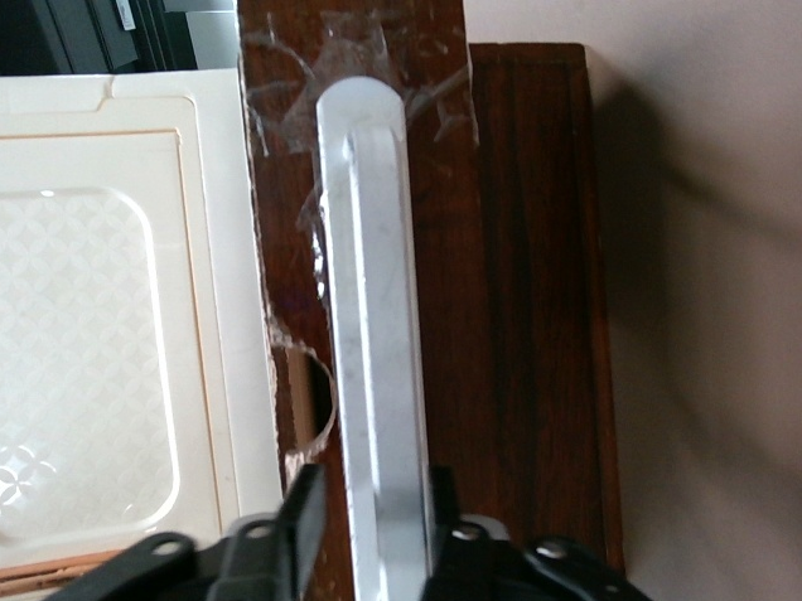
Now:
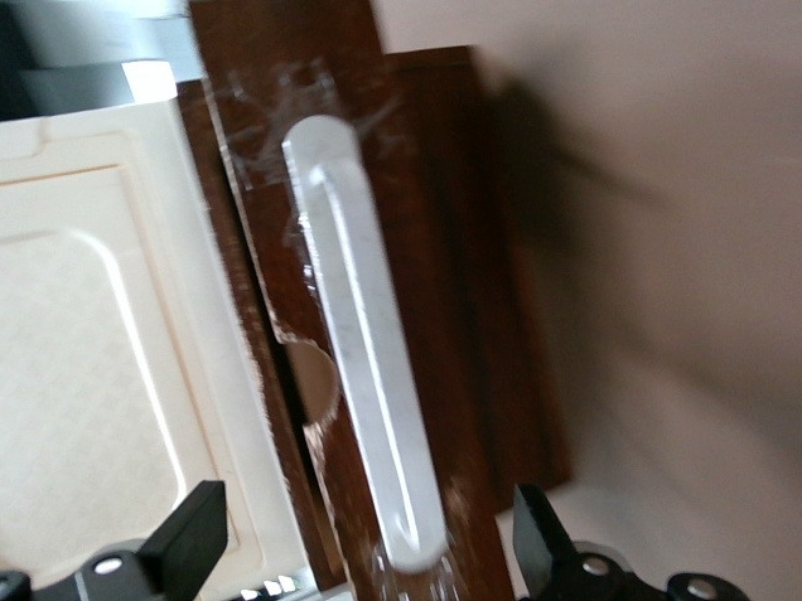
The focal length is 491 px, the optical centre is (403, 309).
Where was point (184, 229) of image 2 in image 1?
[228, 207]
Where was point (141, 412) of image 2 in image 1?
[150, 394]
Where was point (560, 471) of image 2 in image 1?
[614, 560]
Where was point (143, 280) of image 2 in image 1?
[177, 254]
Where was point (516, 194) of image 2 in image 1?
[607, 220]
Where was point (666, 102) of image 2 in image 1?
out of view
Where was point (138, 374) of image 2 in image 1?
[153, 353]
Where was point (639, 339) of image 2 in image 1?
[747, 422]
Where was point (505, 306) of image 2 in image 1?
[573, 351]
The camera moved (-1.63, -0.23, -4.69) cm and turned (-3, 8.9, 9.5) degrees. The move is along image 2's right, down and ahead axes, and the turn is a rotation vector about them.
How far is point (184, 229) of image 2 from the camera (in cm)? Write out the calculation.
Same point in image 1: (228, 207)
Lens distortion: small
Without the rotation = (228, 207) rotated by (3, -8.9, -9.5) degrees = (115, 211)
Parallax in x = 115 - 184 = -69 px
Pixels from centre = 115 - 403 = -288 px
Depth = (focal length * move right - pixels from centre * move ahead) / parallax = (491 * (-1.63) - (-288) * (-4.69)) / (-69) = (-800.33 - 1350.72) / (-69) = -2151.05 / (-69) = 31.2 cm
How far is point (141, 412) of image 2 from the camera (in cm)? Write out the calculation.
Same point in image 1: (150, 394)
Lens distortion: small
Without the rotation = (150, 394) rotated by (3, -8.9, -9.5) degrees = (66, 425)
Parallax in x = 66 - 141 = -75 px
Pixels from centre = 66 - 403 = -337 px
Depth = (focal length * move right - pixels from centre * move ahead) / parallax = (491 * (-1.63) - (-337) * (-4.69)) / (-75) = (-800.33 - 1580.53) / (-75) = -2380.86 / (-75) = 31.7 cm
